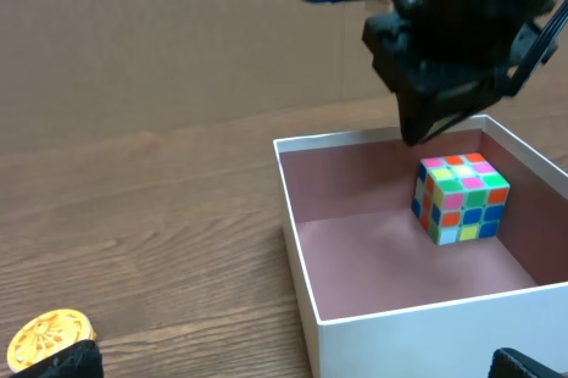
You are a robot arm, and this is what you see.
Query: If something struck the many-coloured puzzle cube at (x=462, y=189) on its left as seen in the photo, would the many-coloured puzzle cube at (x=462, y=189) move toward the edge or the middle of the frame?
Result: the edge
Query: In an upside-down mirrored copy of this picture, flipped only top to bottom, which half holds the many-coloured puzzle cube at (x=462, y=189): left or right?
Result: right
